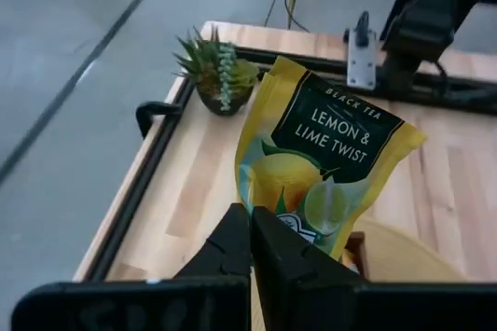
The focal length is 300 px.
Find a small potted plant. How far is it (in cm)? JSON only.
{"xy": [224, 75], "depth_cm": 47.4}
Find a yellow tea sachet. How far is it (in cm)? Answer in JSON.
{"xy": [323, 147], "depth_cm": 11.1}
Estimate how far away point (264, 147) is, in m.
0.112
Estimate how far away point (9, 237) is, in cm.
133.3
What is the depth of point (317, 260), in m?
0.067
